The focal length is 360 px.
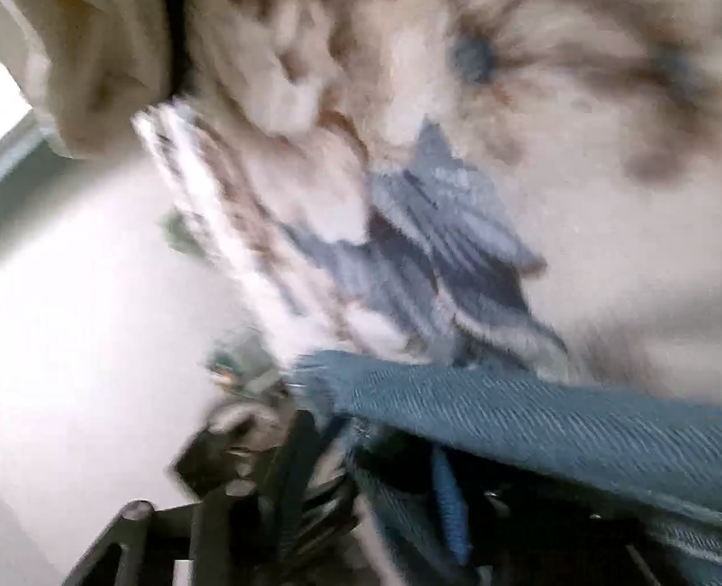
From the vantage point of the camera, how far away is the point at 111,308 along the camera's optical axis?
153.7 centimetres

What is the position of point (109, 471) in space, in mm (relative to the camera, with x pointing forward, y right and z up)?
(1244, -1259, -840)

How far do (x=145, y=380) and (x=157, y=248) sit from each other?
2.368ft

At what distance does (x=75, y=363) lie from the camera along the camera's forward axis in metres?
1.354

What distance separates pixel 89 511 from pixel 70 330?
3.122 ft

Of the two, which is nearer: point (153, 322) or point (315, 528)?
point (315, 528)

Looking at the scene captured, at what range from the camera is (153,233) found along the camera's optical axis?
5.720 ft

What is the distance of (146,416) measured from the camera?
56.21 inches

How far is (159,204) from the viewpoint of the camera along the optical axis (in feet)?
5.931

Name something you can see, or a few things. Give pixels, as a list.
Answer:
- beige cloth [95,54]
- pale floor [54,370]

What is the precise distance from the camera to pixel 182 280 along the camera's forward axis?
173.2 cm

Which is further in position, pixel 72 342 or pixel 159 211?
pixel 159 211

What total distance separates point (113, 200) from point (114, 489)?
1.610 metres

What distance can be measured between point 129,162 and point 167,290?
944 mm

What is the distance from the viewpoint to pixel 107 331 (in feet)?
4.888

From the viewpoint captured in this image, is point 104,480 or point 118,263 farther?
point 118,263

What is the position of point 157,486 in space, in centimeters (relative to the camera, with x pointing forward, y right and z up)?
(131.8, -100.6, -91.3)

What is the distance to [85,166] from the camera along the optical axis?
5.397 feet
